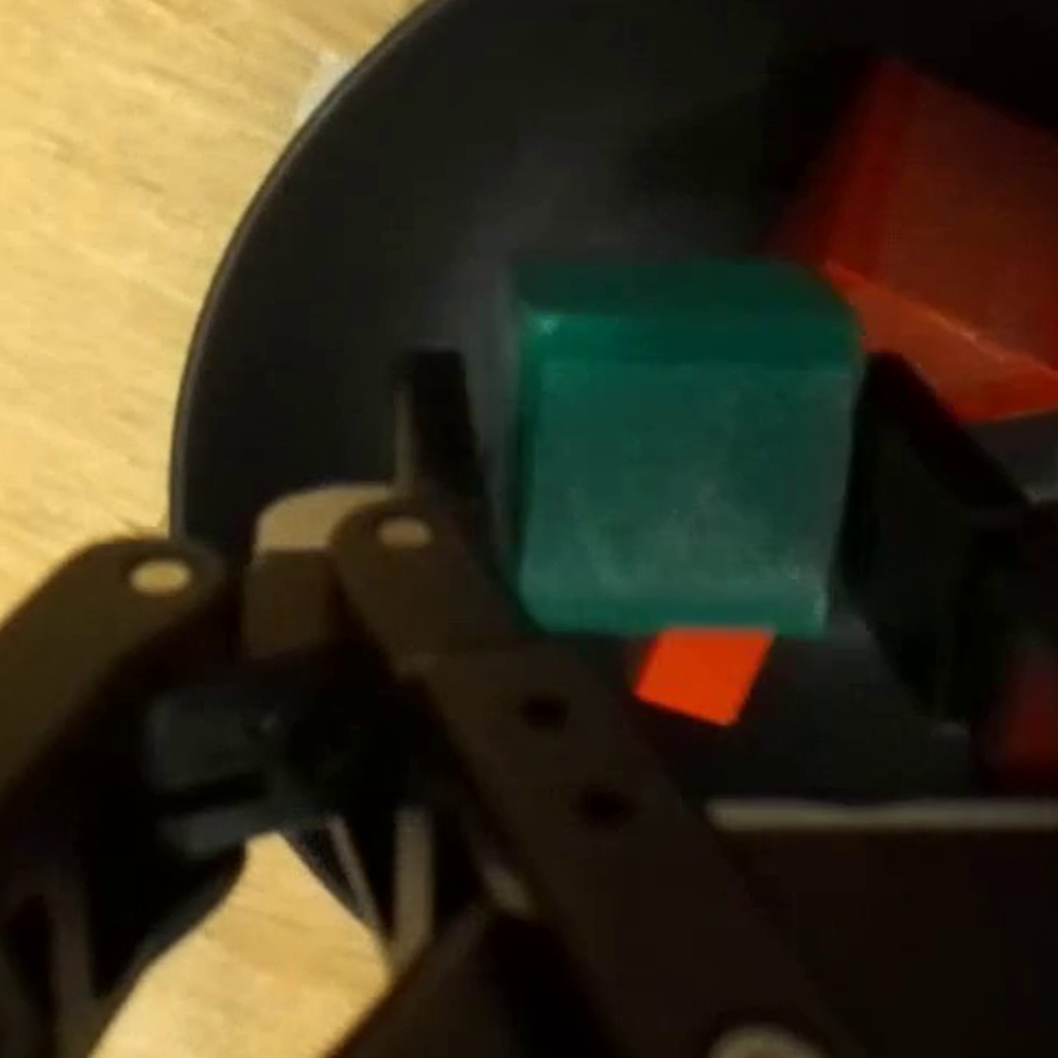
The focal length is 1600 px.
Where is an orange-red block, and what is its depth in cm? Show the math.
Pixel: (704, 671)
Opposite edges: (639, 651), (754, 683)
Size in pixels = √((754 − 639)² + (683 − 651)²) = 119 px
Actual size ≈ 1.8 cm
Depth = focal length × actual size ÷ size in pixels = 1600 × 1.8 ÷ 119 = 24.2 cm
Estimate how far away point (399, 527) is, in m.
0.125
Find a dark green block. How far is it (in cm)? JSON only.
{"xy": [684, 473], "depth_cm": 16.1}
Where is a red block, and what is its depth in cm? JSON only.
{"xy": [967, 242], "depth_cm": 21.1}
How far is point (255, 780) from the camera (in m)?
0.118
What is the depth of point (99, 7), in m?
0.251
